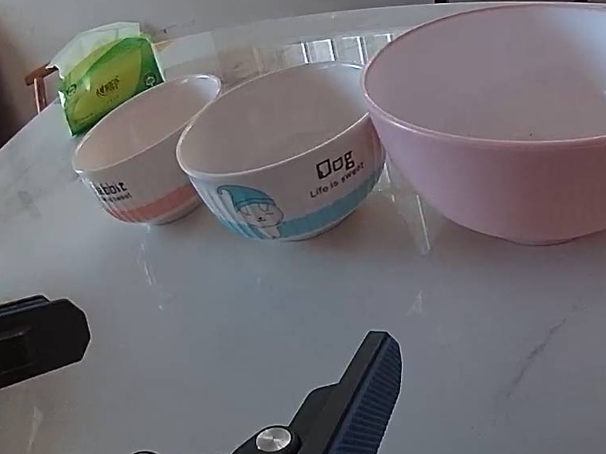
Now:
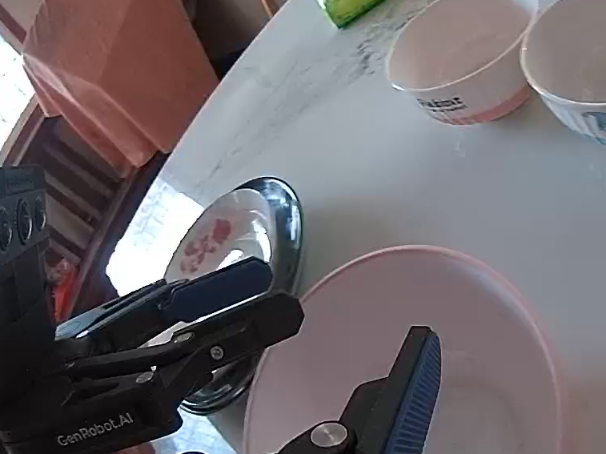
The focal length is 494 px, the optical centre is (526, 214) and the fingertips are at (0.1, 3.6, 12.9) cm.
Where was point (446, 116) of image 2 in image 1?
[115, 207]
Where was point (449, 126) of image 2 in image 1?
[122, 225]
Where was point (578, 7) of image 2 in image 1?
[249, 93]
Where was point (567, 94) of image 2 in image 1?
[206, 169]
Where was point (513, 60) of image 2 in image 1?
[180, 146]
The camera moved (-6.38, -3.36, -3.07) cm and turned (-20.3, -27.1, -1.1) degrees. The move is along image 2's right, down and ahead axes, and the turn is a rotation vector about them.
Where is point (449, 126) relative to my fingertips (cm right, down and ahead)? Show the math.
In image 1: (122, 225)
Lens distortion: too large to triangulate
Estimated depth ≈ 35.1 cm
Right of the camera ≈ -5.6 cm
Down from the camera ≈ -6.4 cm
Offset = (right, down, depth) − fingertips = (-5.6, -6.4, 35.1) − (0.1, 3.6, 12.9) = (-5.7, -10.0, 22.2) cm
Would the fingertips close on that exact spot? no
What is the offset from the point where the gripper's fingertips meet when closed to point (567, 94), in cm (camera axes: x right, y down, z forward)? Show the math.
In image 1: (206, 169)
Lens distortion: too large to triangulate
Estimated depth ≈ 28.7 cm
Right of the camera ≈ 2.5 cm
Down from the camera ≈ -7.1 cm
Offset = (right, down, depth) − fingertips = (2.5, -7.1, 28.7) − (0.1, 3.6, 12.9) = (2.4, -10.7, 15.8) cm
Would the fingertips close on that exact spot? no
